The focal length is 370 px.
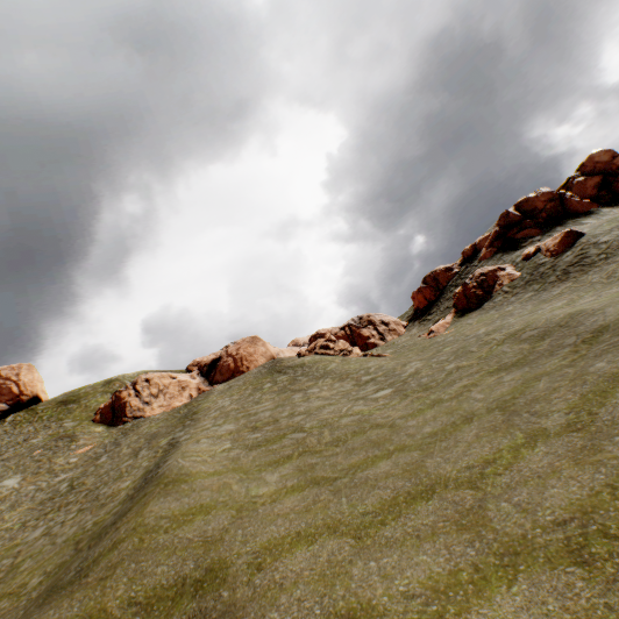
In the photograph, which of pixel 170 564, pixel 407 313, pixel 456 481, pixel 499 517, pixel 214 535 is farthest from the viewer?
pixel 407 313

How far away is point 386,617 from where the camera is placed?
6255 mm

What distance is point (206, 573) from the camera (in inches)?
371

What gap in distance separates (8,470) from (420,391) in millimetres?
39236

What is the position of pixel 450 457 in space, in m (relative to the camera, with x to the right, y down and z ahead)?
(4.08, 4.28, 10.92)

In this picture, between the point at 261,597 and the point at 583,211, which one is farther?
the point at 583,211

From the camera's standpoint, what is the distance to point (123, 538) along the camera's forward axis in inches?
487

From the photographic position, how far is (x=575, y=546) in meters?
6.27

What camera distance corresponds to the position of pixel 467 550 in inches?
284

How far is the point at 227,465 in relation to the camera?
16472mm

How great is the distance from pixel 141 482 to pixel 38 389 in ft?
210

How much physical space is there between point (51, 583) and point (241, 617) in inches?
395

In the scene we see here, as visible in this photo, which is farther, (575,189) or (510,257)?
(575,189)

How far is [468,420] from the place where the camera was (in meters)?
13.0

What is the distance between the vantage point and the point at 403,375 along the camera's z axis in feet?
77.5

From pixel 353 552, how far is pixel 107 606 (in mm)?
6297

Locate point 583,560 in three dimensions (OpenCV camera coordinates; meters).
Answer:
(4.27, 3.90, 5.97)

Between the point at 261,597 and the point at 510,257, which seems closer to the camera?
the point at 261,597

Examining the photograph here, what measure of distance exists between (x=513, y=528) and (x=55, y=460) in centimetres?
4175

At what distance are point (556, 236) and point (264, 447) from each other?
92.9 feet

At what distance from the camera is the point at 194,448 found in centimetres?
1972

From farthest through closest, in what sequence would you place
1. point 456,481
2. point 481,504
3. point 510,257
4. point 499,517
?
point 510,257
point 456,481
point 481,504
point 499,517

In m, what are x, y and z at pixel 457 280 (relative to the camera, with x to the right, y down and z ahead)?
(17.72, -3.41, 44.52)
